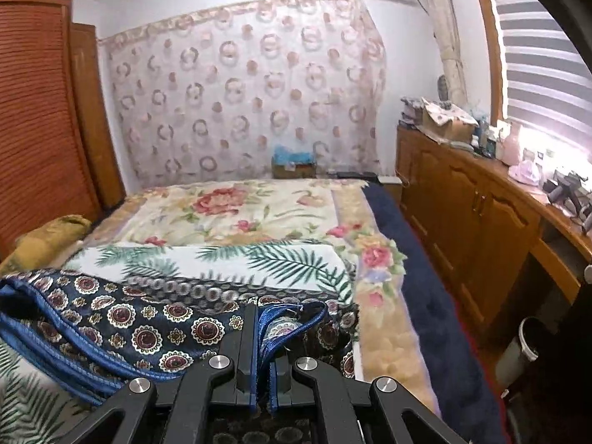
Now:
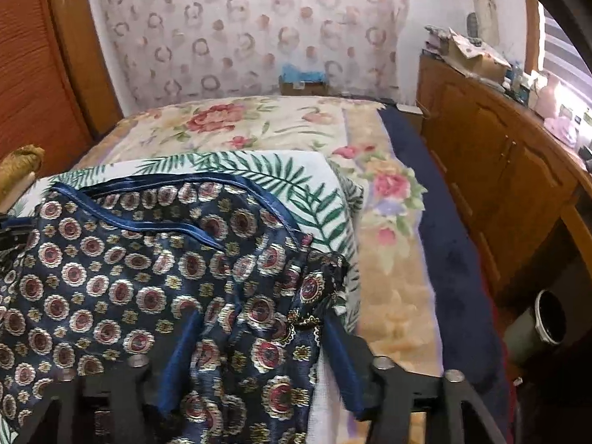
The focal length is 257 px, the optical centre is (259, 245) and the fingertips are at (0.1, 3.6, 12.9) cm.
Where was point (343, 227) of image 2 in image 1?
[350, 292]
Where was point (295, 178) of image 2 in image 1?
[318, 264]
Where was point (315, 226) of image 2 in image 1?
[335, 293]
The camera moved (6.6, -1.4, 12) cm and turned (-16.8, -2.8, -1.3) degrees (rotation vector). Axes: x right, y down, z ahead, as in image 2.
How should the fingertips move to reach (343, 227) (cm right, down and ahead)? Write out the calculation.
Match in image 1: (350, 292)
Lens distortion: too large to triangulate
Depth ≈ 17.3 cm
Right of the camera ≈ 5.9 cm
Down from the camera ≈ -1.3 cm
Offset = (right, down, depth) − fingertips = (5.9, -1.3, 17.3) − (0.1, 3.6, 12.9) = (5.8, -4.9, 4.4) cm
Between the fingers? no
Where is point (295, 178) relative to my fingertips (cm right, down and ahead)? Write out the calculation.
Match in image 1: (318, 264)
Lens distortion: small
With the camera's turn undone = (318, 264) rotated by (16.8, 2.8, 1.3) degrees = (333, 189)
Shift in x = 333 − 295 = 38 px
Pixels from centre = 333 − 259 = 74 px
Depth = (focal length × move right − pixels from centre × move ahead) ÷ shift = (257 × 6.6 − 74 × 12) ÷ 38 = (1696.2 − 888) ÷ 38 = 808.2 ÷ 38 = 21.3 cm
Right of the camera ≈ 3.1 cm
Down from the camera ≈ -5.8 cm
Offset = (right, down, depth) − fingertips = (3.1, -5.8, 21.3) − (0.1, 3.6, 12.9) = (3.0, -9.4, 8.4) cm
Between the fingers? no
